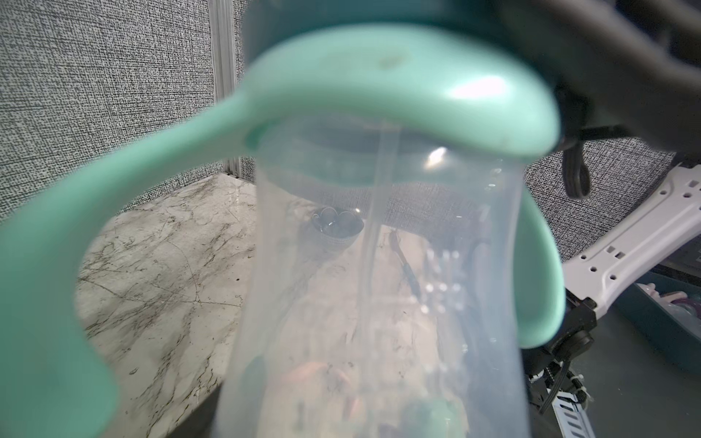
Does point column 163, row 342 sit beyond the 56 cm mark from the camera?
no
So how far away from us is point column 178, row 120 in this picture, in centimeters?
56.0 cm
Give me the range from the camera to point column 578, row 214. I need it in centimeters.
54.6 cm
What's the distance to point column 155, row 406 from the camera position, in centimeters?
25.3 cm
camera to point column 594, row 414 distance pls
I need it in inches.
13.8 in
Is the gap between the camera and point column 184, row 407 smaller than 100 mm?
no
